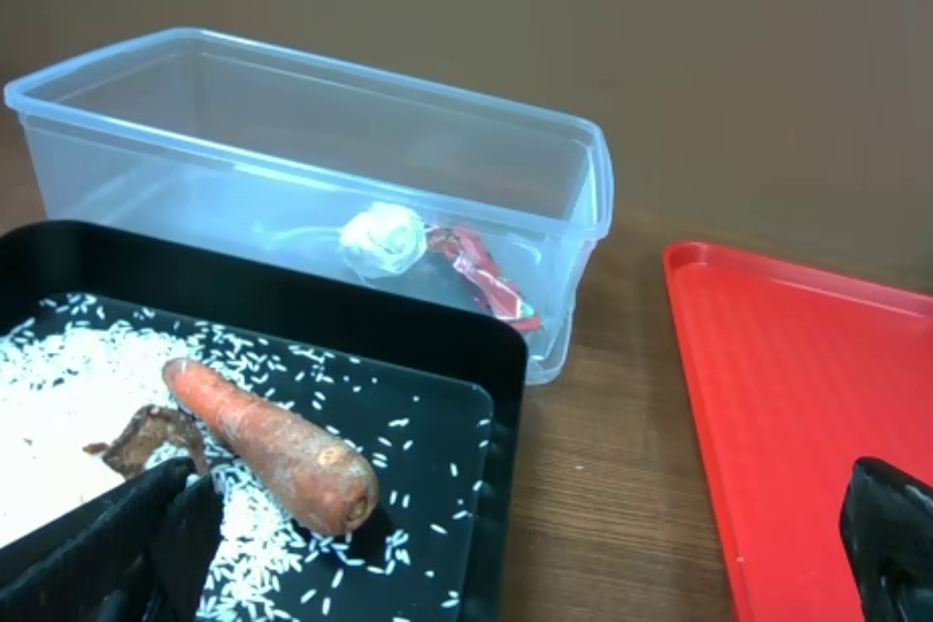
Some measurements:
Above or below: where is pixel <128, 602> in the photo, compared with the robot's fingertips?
below
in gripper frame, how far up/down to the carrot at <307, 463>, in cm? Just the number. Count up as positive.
-11.0
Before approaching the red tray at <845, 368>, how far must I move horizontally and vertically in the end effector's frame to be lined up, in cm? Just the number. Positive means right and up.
22.3, -19.9
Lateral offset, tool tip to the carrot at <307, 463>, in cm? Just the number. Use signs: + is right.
-8.5
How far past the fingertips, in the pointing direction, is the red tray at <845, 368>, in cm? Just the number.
31.1
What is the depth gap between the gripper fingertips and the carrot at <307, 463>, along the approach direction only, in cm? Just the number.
12.2
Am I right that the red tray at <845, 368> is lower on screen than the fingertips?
no
